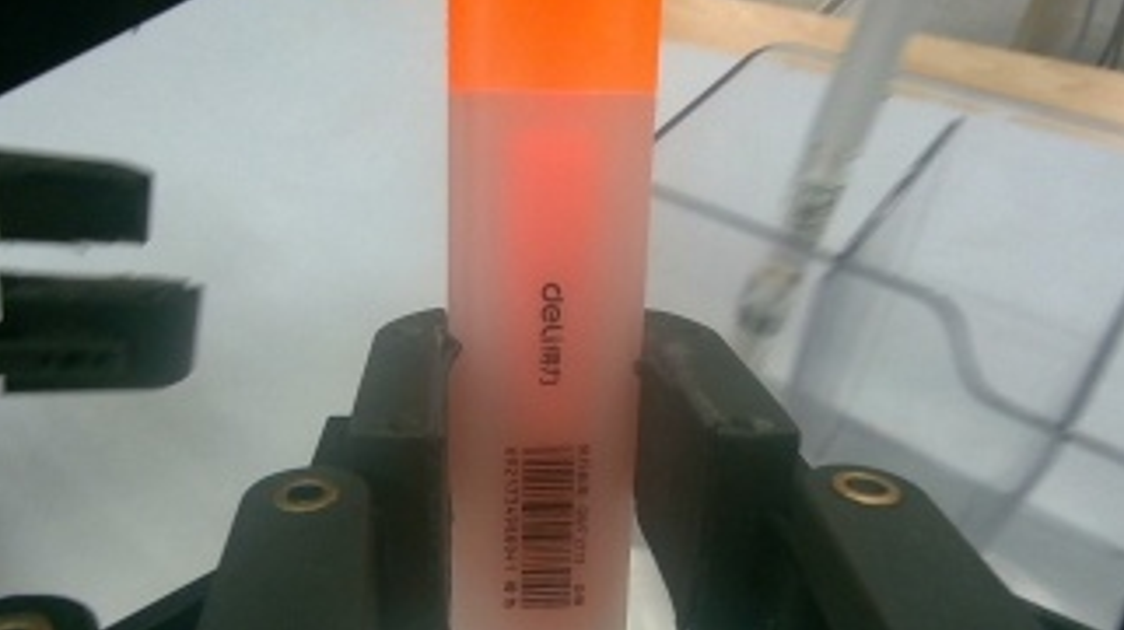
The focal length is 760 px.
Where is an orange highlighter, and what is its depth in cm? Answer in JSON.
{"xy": [554, 22], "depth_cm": 8.5}
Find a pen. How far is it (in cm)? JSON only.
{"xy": [891, 12], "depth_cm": 14.1}
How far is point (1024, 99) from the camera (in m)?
0.353
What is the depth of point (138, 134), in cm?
37.5
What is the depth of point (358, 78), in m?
0.389
